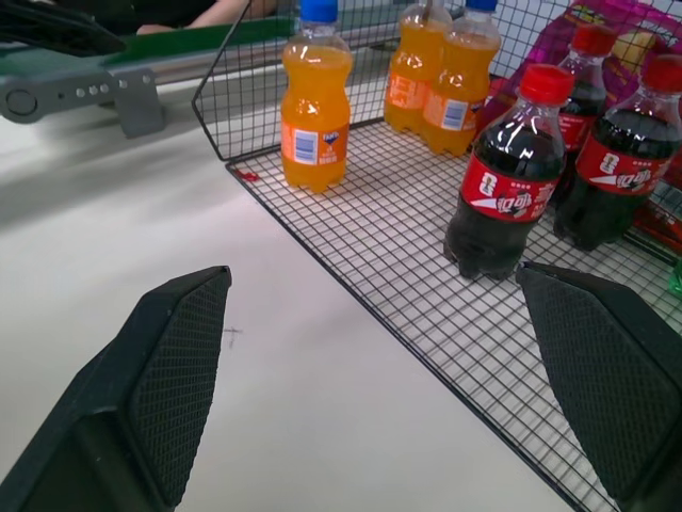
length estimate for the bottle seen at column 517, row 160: 15.5 cm
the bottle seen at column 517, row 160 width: 5.8 cm
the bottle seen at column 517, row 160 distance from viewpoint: 26.4 cm
